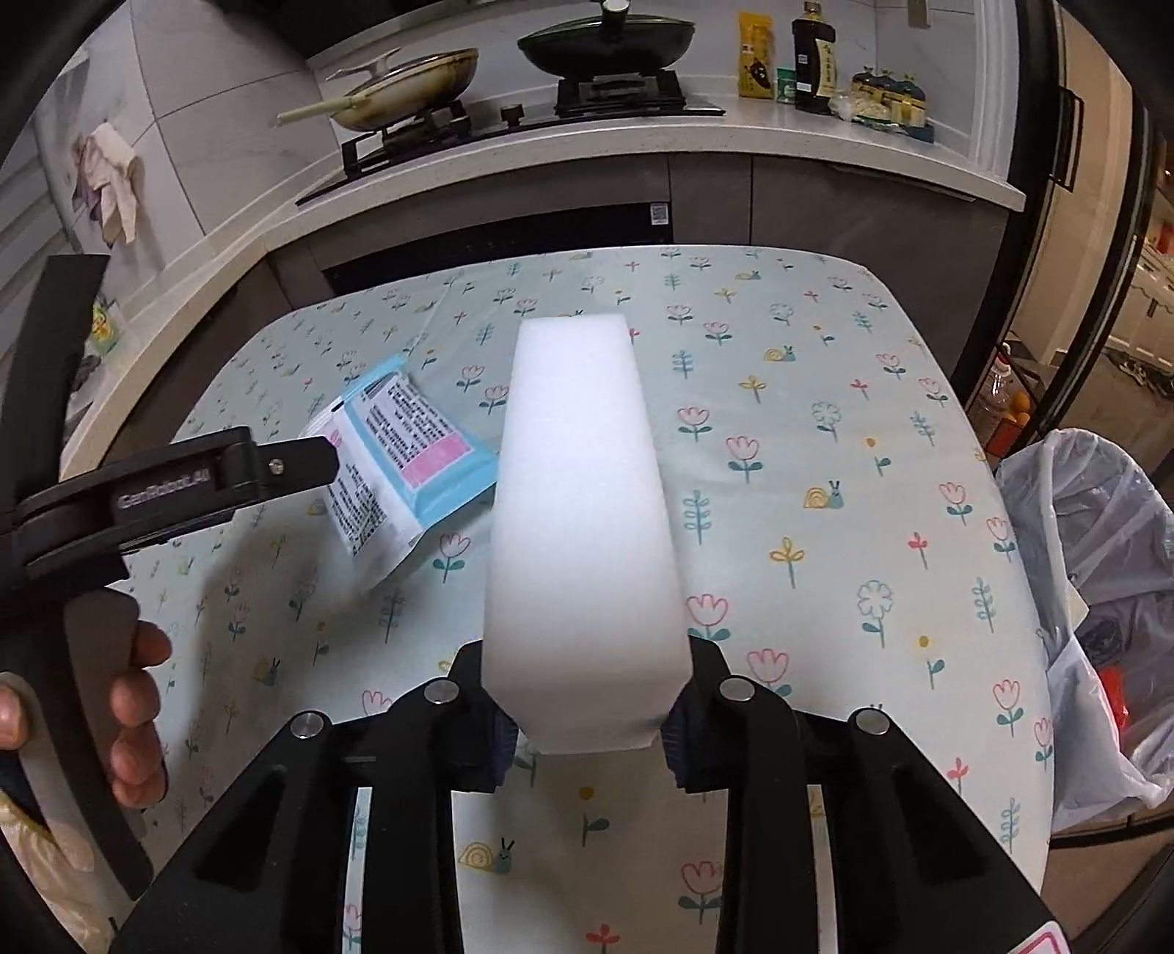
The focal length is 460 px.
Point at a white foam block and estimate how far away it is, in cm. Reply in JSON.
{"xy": [585, 660], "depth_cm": 6.1}
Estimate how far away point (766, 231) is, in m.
0.561
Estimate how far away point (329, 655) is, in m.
0.168
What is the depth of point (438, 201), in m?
0.539
